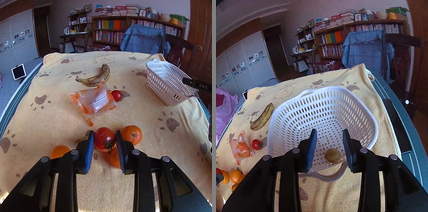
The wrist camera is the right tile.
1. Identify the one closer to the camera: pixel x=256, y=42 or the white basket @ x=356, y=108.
the white basket @ x=356, y=108
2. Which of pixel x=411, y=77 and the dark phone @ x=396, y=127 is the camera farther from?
pixel x=411, y=77
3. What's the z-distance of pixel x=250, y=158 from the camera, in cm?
19.4 cm
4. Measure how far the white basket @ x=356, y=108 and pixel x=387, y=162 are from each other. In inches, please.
4.8 in
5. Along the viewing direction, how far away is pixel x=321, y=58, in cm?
188.8 cm
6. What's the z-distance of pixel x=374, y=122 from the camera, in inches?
4.7 in
